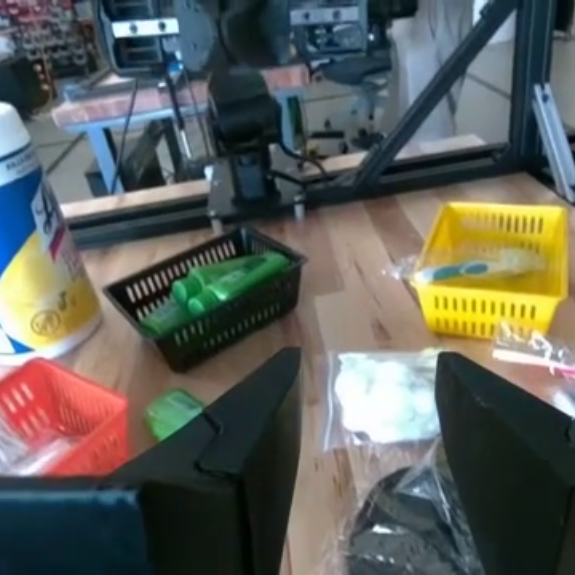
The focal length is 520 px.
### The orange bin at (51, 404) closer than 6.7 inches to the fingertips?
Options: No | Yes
No

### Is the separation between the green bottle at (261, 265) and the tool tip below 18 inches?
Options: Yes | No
Yes

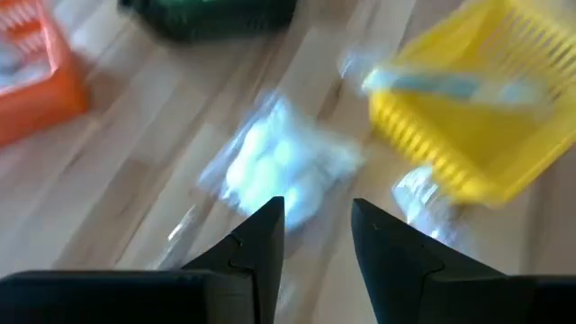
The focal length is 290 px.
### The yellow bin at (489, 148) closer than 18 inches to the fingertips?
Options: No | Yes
Yes

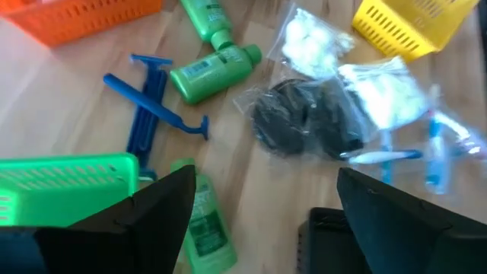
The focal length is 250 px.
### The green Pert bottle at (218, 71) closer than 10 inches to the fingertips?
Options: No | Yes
Yes

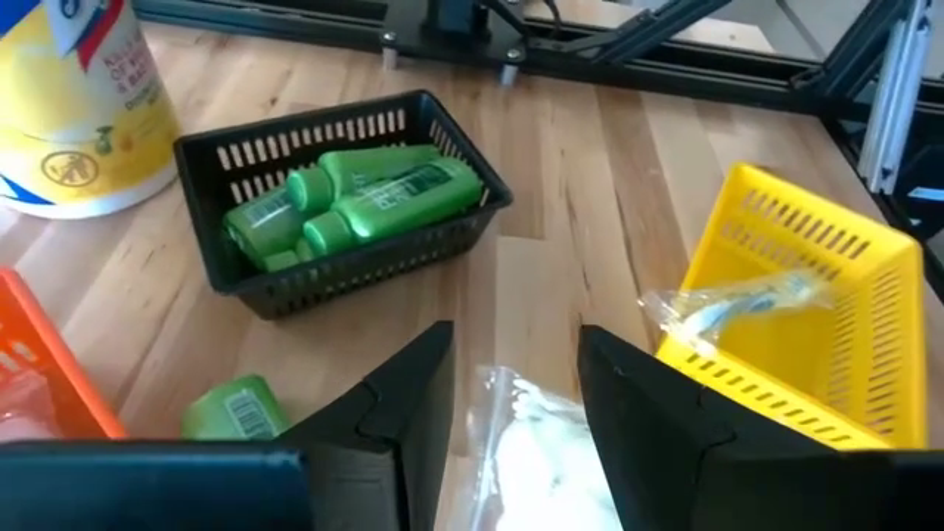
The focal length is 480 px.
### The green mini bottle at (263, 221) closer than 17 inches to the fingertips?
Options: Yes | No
Yes

